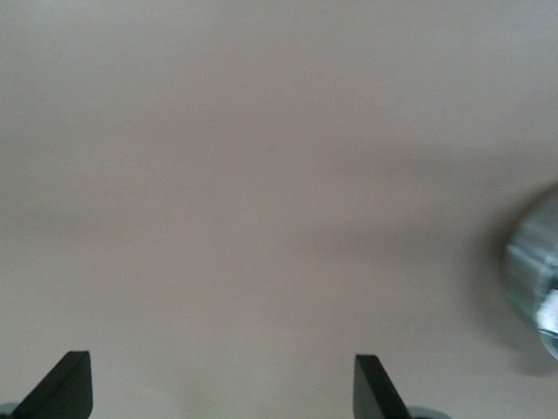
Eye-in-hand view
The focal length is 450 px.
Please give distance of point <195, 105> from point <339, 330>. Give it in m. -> 0.34 metres
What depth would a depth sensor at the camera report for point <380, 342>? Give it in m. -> 0.60 metres
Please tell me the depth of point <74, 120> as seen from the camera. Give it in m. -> 0.50 metres
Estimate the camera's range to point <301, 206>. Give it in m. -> 0.54 metres
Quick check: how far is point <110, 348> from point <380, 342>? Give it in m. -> 0.36 metres
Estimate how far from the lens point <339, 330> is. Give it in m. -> 0.60 metres
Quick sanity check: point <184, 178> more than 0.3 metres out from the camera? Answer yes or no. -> Yes
